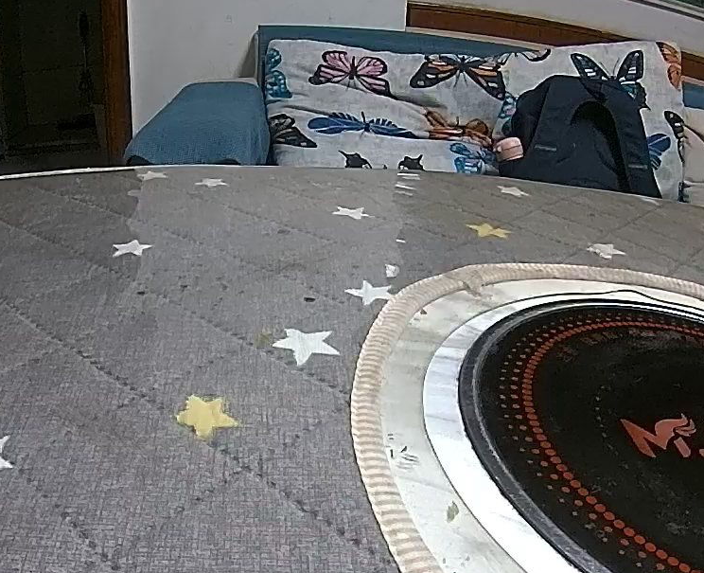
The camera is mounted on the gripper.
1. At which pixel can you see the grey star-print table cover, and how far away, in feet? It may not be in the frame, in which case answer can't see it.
43,383, 0.8 ft
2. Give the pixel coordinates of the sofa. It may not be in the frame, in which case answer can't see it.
468,108
